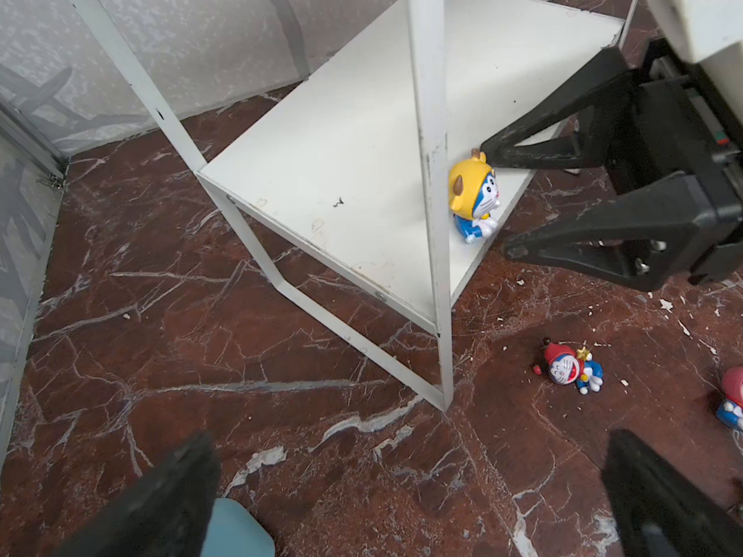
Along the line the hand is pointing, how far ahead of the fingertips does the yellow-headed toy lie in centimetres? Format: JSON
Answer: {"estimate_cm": 12.0}
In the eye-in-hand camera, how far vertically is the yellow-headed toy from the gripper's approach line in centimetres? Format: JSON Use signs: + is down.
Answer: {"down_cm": -1.4}
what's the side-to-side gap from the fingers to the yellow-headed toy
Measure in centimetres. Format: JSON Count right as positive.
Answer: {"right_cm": 3.3}
